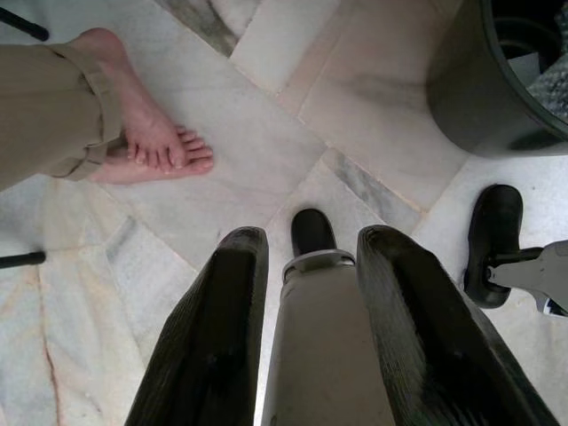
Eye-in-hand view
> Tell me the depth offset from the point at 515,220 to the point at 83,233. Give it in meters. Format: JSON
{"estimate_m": 0.121}
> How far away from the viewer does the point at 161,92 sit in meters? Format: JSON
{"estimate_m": 0.661}
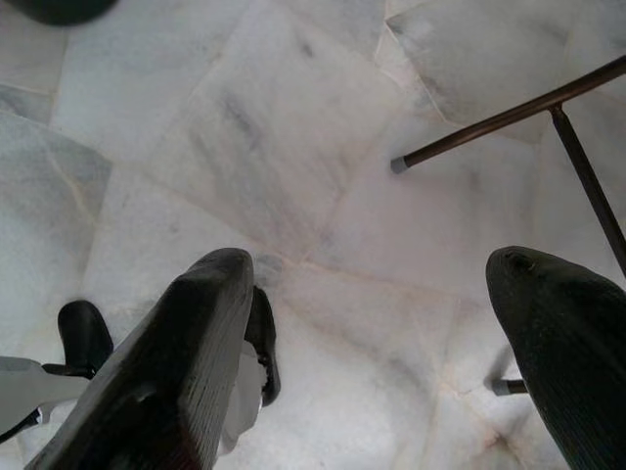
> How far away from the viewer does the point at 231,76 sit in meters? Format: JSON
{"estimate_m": 0.705}
